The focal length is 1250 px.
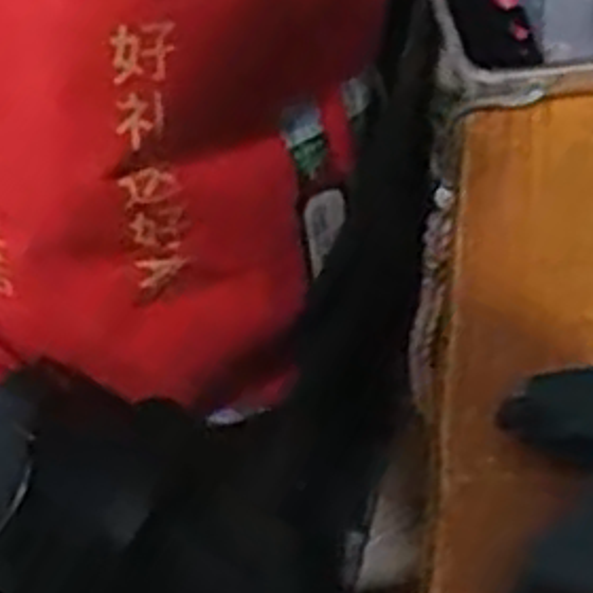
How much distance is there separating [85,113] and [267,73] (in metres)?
0.10

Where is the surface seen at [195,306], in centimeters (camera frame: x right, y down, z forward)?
(-5.1, 0.5, 63.6)

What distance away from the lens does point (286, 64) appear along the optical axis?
613 mm

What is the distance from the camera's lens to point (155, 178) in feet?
1.89

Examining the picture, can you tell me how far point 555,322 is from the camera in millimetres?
313

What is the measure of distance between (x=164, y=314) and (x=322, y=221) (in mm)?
96

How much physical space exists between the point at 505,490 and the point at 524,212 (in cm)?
9.8

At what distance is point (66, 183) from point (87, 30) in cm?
8.2

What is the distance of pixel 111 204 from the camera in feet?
1.93

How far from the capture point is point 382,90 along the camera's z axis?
25.20 inches

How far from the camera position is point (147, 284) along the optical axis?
2.049ft

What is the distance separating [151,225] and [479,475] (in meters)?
0.34

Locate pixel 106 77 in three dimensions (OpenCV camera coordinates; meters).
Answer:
(-0.080, -0.093, 0.540)

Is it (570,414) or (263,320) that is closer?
(570,414)

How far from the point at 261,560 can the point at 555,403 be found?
1.066 feet

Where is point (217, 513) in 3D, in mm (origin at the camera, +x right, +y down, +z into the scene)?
(-37, 102, 587)

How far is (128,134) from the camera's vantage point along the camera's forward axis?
56.2 cm

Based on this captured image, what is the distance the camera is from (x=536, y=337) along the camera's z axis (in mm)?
306

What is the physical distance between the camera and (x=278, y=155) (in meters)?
0.63

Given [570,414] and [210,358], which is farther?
[210,358]
